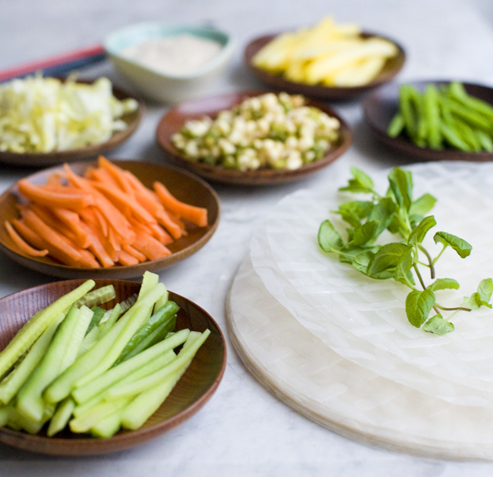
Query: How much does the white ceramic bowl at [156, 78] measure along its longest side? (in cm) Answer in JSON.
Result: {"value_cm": 8.7}
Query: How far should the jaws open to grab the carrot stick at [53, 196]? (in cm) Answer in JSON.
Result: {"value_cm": 0.8}
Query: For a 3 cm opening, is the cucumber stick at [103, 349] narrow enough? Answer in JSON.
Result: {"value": true}
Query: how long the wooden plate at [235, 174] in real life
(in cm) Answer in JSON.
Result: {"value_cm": 12.0}
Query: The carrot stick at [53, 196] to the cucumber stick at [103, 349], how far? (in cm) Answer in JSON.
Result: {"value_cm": 11.6}
